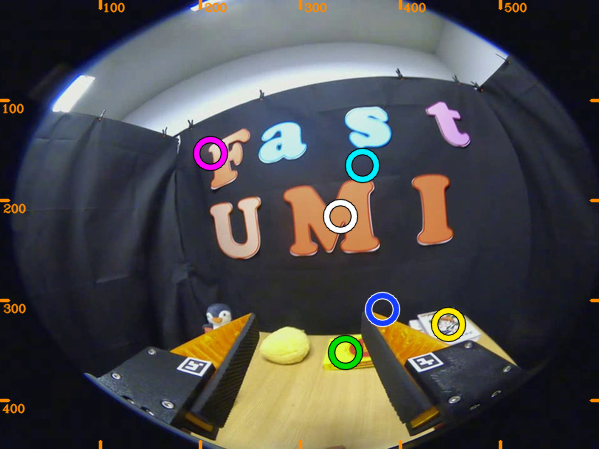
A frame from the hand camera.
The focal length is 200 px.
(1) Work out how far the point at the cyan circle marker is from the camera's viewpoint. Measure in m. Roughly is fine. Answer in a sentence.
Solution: It's 0.75 metres away.
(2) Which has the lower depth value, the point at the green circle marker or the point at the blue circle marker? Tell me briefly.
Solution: The point at the green circle marker, I think.
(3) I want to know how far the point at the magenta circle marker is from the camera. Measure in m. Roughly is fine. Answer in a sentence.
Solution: Its depth is about 1.06 metres.
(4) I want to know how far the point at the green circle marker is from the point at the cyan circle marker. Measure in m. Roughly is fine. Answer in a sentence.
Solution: They're about 0.77 metres apart.
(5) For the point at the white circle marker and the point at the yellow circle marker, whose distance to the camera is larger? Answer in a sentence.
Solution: My answer is the point at the white circle marker.
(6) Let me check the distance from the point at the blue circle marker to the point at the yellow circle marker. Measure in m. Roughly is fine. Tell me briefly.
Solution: Looks like 0.29 metres.
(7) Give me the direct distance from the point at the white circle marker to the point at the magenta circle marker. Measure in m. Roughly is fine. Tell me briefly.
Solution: Estimated: 0.86 metres.
